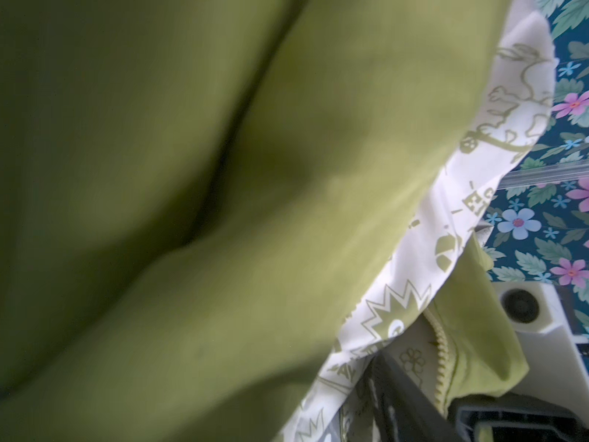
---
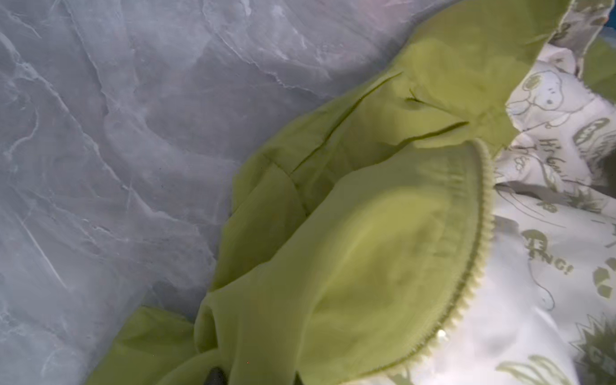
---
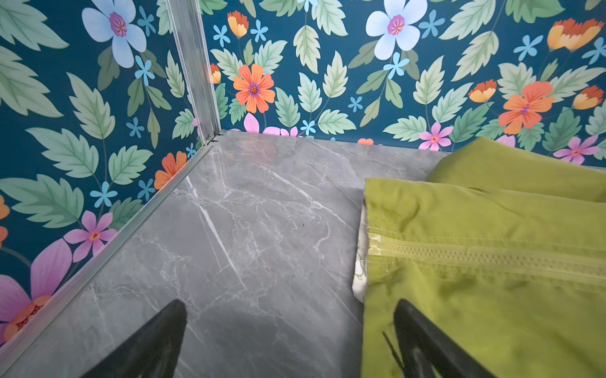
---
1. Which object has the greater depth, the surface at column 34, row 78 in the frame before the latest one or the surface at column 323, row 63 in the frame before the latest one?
surface at column 323, row 63 in the frame before the latest one
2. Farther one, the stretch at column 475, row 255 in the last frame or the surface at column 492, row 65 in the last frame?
surface at column 492, row 65 in the last frame
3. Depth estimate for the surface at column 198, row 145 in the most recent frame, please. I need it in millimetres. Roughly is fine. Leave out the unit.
477
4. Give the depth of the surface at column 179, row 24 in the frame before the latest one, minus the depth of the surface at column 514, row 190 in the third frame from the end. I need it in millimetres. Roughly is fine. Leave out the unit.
-462
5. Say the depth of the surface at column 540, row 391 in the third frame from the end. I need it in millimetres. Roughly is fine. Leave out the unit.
145
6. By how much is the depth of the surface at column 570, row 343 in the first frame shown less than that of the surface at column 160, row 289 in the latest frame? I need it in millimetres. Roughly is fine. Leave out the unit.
57
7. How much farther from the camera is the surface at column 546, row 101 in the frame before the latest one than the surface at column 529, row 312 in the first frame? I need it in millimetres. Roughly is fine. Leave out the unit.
151
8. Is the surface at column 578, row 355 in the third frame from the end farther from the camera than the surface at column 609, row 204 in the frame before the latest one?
No.
